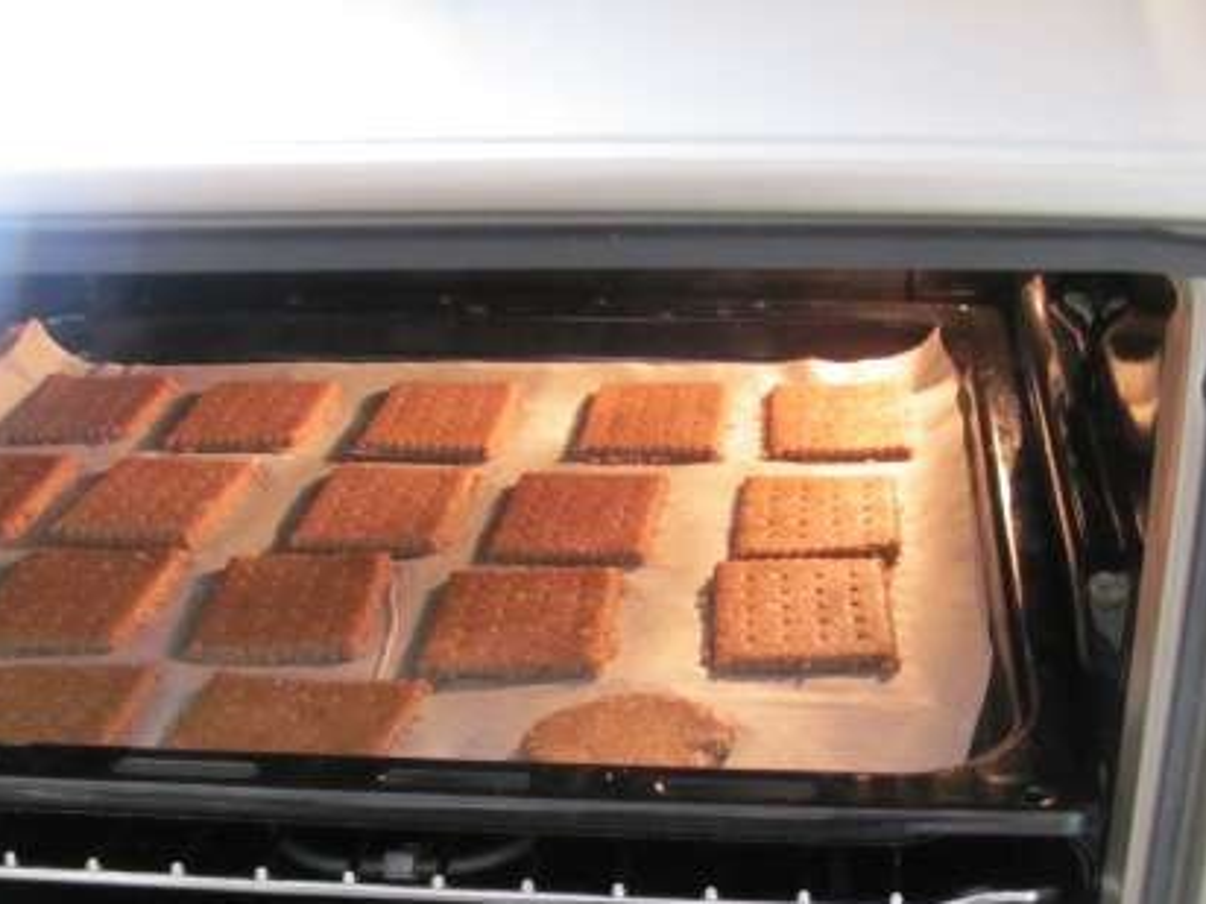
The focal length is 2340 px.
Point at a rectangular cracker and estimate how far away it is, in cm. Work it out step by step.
Pixel: (297, 715)
Edge pixels: (177, 721), (417, 709)
Size in the image = sqrt((417 - 177)^2 + (721 - 709)^2) = 240 px
Physical size ≈ 6.3 cm
Distance = focal length * physical size / size in the image = 2340 * 6.3 / 240 = 61.4 cm
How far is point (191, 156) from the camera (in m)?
0.44
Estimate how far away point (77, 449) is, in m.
0.73
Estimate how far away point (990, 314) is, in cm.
70.6
